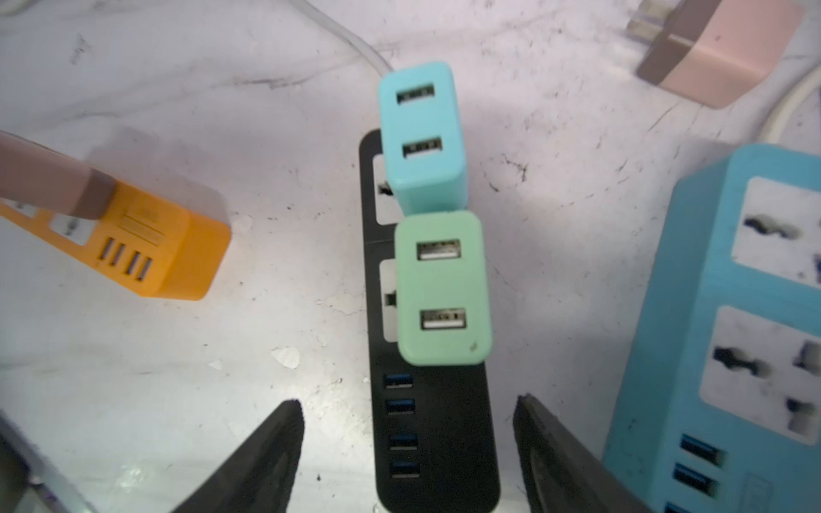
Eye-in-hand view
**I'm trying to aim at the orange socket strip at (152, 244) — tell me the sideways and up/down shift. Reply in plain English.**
Centering the claw on the orange socket strip at (152, 244) means moving it 13.7 centimetres to the left and 1.8 centimetres up.

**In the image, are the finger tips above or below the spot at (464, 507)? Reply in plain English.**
In the image, the finger tips are above the spot at (464, 507).

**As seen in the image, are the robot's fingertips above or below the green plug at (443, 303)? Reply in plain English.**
In the image, the robot's fingertips are below the green plug at (443, 303).

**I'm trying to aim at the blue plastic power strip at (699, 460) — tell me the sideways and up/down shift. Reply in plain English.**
Centering the claw on the blue plastic power strip at (699, 460) means moving it 10.2 centimetres to the right and 1.8 centimetres down.

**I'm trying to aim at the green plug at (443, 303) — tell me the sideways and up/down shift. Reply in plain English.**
Centering the claw on the green plug at (443, 303) means moving it 1.1 centimetres to the right and 3.9 centimetres up.

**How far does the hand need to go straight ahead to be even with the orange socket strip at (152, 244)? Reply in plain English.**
To be level with the orange socket strip at (152, 244), the gripper must still advance 8.2 centimetres.

